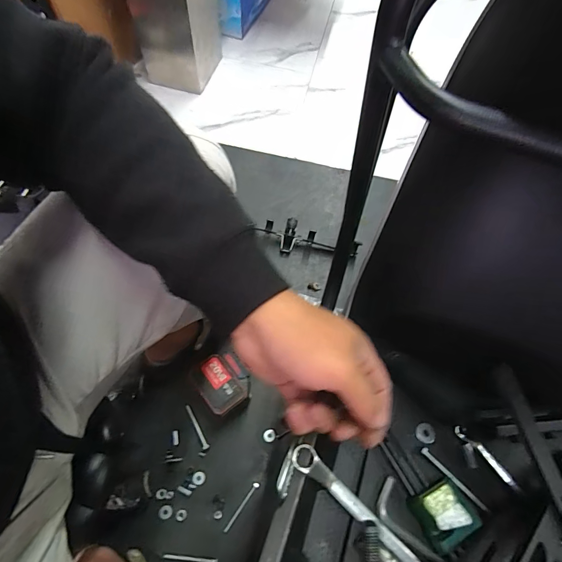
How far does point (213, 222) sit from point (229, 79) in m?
1.18

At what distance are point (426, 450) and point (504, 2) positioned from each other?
427mm

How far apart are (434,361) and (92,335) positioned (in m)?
0.42

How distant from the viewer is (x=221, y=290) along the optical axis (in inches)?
10.43

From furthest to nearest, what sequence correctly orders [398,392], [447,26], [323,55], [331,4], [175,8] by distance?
[323,55] > [331,4] > [175,8] > [398,392] > [447,26]

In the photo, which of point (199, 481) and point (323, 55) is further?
point (323, 55)

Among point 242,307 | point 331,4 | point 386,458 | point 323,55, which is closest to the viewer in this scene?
point 242,307

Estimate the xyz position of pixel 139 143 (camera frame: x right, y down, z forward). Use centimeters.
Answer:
(-10.5, -10.3, 26.3)

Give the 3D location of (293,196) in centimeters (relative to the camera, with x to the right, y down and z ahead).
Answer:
(3.5, -24.0, 100.6)

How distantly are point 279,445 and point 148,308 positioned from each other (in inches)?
17.61

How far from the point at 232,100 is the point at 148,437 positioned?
1108 mm

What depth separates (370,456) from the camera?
0.40 m

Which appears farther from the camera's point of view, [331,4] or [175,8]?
[331,4]

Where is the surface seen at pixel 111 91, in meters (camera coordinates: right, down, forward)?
(-0.123, -0.138, 0.258)

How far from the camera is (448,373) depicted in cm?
44.0

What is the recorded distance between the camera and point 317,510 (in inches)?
14.96

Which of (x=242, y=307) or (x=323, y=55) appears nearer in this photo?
(x=242, y=307)

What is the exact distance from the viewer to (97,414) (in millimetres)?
527

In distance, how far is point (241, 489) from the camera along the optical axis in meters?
0.68

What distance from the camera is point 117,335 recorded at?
42.3cm

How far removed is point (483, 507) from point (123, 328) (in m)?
0.45

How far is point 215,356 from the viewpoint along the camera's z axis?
71.1cm

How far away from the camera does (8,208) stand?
29.57 inches
